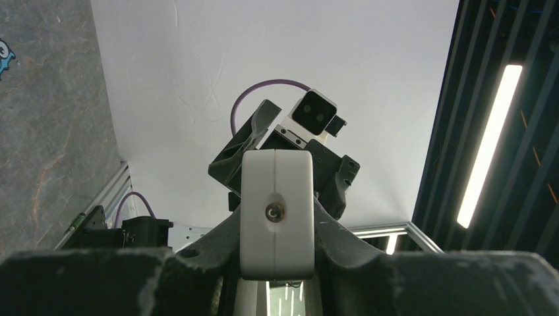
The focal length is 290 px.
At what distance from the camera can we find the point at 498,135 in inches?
81.17

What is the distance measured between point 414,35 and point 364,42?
143 mm

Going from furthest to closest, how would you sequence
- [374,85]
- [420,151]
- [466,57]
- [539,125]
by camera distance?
[466,57] > [539,125] > [420,151] > [374,85]

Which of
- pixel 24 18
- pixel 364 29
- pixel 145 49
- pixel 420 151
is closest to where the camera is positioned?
pixel 24 18

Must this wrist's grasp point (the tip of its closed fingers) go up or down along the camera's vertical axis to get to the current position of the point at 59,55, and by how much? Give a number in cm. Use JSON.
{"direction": "up", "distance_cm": 19.1}

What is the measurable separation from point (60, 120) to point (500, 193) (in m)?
2.718

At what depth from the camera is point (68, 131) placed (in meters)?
0.489

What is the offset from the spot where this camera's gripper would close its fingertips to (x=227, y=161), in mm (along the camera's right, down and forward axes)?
(-45, -16, 89)

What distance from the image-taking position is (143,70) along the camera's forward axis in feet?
2.242

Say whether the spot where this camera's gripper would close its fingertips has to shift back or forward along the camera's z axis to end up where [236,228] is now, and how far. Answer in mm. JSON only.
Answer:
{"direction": "back", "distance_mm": 50}

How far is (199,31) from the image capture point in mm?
680

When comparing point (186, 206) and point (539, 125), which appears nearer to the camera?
point (186, 206)

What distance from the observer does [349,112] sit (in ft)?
2.714

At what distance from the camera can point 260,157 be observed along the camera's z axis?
0.078 meters

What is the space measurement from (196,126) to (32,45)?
387 mm

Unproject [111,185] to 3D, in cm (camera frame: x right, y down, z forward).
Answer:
(-40.4, 6.4, 66.4)

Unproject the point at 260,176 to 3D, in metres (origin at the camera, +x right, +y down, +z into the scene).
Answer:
(-0.006, 0.005, 0.076)

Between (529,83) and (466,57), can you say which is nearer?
(529,83)

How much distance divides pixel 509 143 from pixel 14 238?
8.736ft

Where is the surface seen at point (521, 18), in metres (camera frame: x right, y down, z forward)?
(1.620, -0.956, 1.924)

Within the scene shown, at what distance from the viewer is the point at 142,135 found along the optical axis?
740mm

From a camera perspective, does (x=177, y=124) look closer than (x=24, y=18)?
No

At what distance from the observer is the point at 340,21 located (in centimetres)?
72.7

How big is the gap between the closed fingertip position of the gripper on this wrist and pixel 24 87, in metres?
0.438

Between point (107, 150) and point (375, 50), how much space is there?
0.718 meters

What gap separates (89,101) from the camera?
57.1 cm

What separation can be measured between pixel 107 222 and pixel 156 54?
0.401 metres
